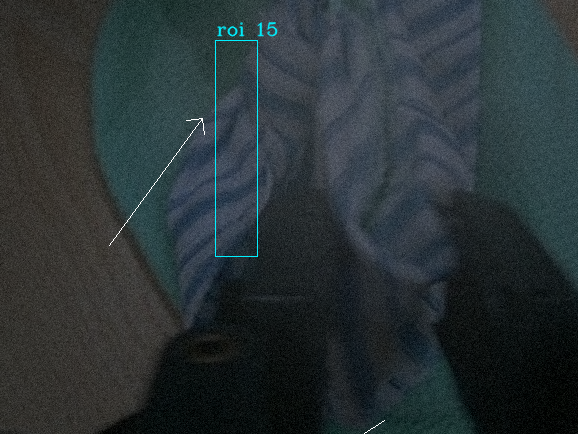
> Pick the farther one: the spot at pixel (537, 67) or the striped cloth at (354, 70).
the spot at pixel (537, 67)
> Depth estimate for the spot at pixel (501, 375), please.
7.0 cm
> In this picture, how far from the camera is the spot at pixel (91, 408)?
13.4 cm
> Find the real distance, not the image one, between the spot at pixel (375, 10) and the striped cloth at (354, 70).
2.1 cm
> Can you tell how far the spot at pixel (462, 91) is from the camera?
13.6 cm
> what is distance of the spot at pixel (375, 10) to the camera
11.8 cm
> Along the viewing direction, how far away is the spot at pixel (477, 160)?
13.6 cm
